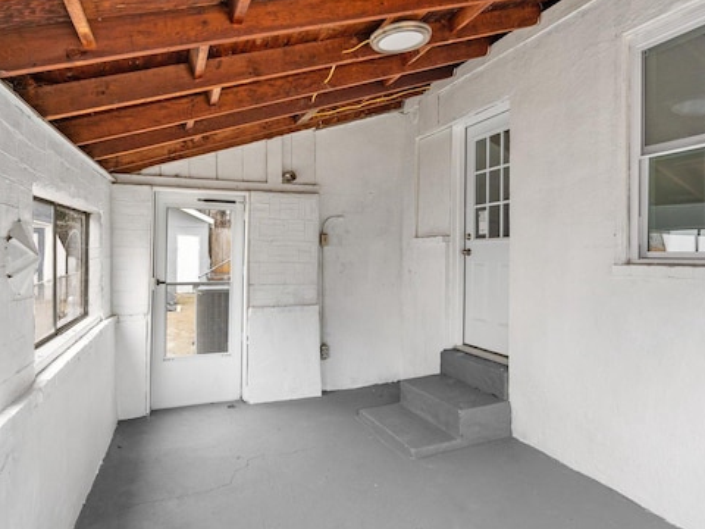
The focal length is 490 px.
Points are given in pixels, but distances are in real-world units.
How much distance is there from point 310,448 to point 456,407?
1090mm

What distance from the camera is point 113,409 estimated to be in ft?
13.4

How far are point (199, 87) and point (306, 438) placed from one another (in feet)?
8.52

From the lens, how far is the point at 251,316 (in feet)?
15.4

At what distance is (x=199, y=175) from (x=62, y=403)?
2566mm

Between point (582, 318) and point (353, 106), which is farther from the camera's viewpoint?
point (353, 106)

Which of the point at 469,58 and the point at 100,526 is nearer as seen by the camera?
the point at 100,526

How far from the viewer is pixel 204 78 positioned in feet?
8.10

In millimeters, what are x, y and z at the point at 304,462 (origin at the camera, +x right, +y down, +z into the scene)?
(-315, 1338, 3390)

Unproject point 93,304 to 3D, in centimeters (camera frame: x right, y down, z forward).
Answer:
(-198, 31, 394)

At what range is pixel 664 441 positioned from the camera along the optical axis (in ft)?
8.02

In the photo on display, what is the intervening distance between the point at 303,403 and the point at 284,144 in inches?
97.8

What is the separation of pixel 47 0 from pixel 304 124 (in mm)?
2988

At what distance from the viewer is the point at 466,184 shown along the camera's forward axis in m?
4.38

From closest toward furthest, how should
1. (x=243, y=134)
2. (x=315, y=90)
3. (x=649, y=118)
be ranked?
(x=649, y=118)
(x=315, y=90)
(x=243, y=134)

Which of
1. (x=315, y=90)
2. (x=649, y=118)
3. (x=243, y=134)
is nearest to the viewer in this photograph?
(x=649, y=118)

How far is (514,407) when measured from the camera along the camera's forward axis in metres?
3.53

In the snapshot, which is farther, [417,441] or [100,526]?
[417,441]

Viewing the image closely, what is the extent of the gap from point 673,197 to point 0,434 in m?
3.14

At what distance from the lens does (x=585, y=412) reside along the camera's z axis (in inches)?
115

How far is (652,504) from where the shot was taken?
2.52 metres

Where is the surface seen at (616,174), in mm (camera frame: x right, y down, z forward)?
(1505, -516, 2700)

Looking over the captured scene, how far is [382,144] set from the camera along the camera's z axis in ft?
17.0
